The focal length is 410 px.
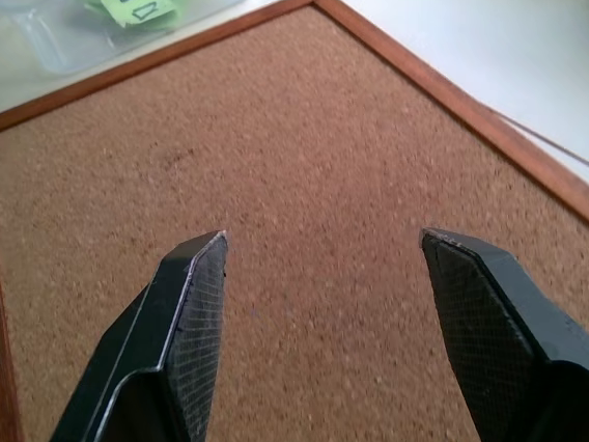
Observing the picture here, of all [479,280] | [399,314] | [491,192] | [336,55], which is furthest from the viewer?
[336,55]

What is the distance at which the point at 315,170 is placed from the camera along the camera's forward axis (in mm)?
231

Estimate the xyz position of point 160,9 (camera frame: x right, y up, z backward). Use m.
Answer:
(-0.114, 0.179, -0.341)

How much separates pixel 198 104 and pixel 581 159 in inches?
9.08

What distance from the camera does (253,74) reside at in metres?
0.286

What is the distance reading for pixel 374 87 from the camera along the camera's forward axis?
0.869 ft

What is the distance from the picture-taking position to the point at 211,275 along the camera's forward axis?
0.292ft

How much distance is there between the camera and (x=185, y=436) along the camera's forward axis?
2.54 inches

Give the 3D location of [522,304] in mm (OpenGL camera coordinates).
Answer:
(36, -13, -65)

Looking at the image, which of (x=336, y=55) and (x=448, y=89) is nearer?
(x=448, y=89)

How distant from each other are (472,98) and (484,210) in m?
0.083

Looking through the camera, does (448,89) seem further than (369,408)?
Yes

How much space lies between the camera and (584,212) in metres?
0.198

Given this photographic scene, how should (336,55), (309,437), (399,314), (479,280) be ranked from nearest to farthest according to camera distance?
1. (479,280)
2. (309,437)
3. (399,314)
4. (336,55)

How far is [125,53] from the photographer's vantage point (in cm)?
31.4

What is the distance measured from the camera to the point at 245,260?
20.3 cm

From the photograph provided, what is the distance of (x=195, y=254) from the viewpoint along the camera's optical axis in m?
0.081

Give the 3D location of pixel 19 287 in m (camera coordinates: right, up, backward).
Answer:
(-0.141, -0.034, -0.208)

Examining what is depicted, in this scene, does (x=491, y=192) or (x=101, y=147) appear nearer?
(x=491, y=192)

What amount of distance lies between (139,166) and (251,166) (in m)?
0.069

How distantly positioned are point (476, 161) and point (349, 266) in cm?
9.5

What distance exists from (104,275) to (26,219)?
70 mm

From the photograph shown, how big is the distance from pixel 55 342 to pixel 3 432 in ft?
0.125
